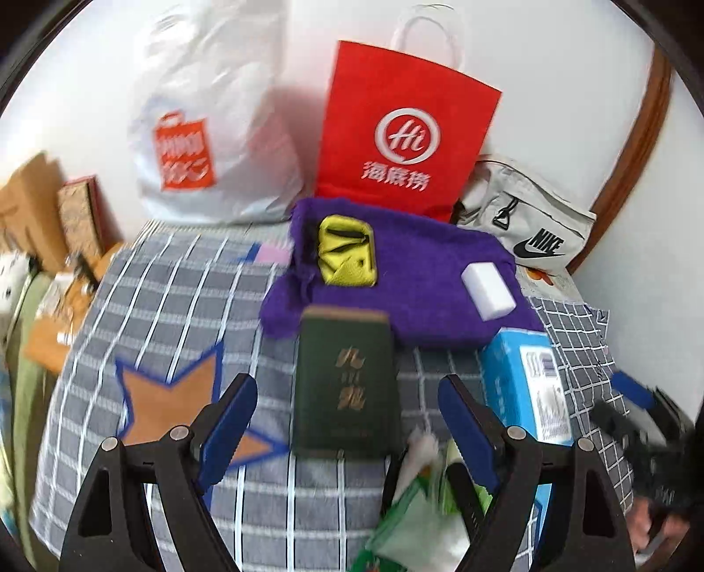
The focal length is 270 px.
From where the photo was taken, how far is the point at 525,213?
37.6 cm

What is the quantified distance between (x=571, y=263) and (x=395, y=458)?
764mm

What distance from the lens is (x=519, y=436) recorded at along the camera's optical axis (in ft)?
0.216

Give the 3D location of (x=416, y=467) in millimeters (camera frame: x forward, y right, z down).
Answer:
(193, 57, 135)

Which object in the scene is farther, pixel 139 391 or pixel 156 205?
pixel 156 205

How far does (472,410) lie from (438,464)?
15.4 centimetres

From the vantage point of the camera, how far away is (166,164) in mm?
240

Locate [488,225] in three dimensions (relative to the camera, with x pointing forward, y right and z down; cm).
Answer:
(40.8, 24.3, -14.0)

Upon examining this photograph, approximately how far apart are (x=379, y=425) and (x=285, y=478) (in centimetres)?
9.7

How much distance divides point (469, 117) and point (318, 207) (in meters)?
0.254

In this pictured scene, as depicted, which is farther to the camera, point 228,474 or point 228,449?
point 228,474

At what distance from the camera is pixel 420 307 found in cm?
32.5

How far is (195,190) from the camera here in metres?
0.271

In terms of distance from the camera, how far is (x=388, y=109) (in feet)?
0.905

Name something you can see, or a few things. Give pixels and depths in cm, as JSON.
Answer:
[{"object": "grey Nike bag", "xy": [528, 229], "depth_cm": 38.8}, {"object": "white sponge block", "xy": [489, 291], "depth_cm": 33.3}, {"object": "white plastic bag", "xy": [207, 145], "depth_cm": 22.6}, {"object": "purple towel", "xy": [418, 282], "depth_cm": 35.4}, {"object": "dark green box", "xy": [346, 387], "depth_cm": 18.8}, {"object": "red paper bag", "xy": [401, 132], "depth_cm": 30.0}]

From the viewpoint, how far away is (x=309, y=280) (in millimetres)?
290

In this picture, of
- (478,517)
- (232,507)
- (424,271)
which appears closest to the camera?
(478,517)

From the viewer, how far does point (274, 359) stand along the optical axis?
0.249m
